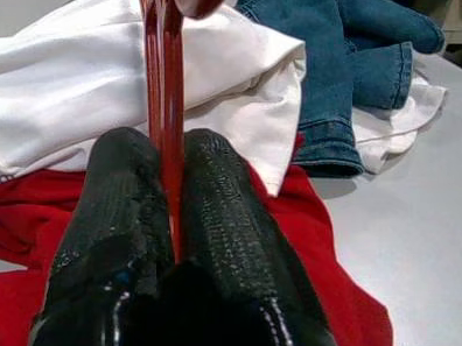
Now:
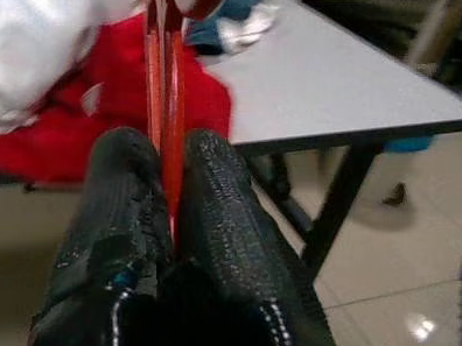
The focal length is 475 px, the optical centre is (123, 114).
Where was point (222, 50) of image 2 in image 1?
[360, 168]
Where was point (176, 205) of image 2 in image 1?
on the gripper
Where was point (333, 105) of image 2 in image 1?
out of view
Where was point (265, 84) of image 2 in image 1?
[440, 241]
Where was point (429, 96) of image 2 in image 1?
out of view
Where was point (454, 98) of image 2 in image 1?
out of view
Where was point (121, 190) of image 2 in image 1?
on the gripper
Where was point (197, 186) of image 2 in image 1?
on the gripper
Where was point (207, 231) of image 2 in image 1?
on the gripper
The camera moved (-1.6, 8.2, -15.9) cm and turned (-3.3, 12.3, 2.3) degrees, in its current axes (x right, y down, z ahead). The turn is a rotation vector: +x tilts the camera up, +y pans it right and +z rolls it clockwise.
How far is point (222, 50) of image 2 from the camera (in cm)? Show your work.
In image 1: (360, 168)
Lens distortion: small
With the camera's turn undone = (360, 168) rotated by (3.3, -12.3, -2.3) degrees = (244, 130)
Shift in y = 130 − 50 = 80 px
Pixels from centre = 130 − 114 = 16 px
Depth = (focal length × move down − pixels from centre × move ahead) ÷ shift = (475 × 8.2 − 16 × (-15.9)) ÷ 80 = (3895 − (-254.4)) ÷ 80 = 4149.4 ÷ 80 = 51.9 cm
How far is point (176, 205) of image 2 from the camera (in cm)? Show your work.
In image 1: it moves with the camera, so can't triangulate
Depth ≈ 7.6 cm
